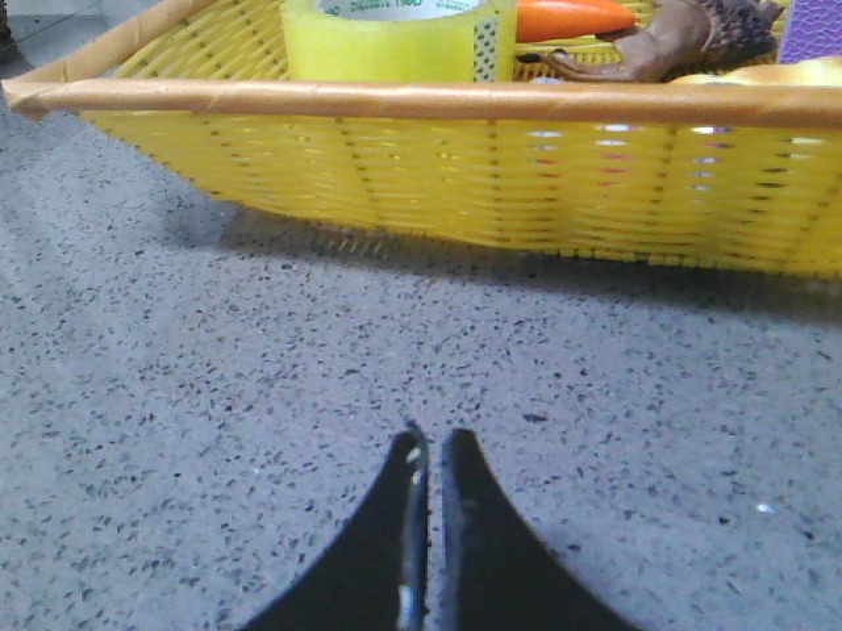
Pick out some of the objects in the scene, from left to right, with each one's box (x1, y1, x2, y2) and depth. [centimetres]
yellow basket: [4, 0, 842, 277], 16.8 cm
yellow tape roll: [282, 0, 516, 82], 27.6 cm
brown toy animal: [543, 0, 783, 83], 33.3 cm
pale yellow object: [672, 55, 842, 87], 23.3 cm

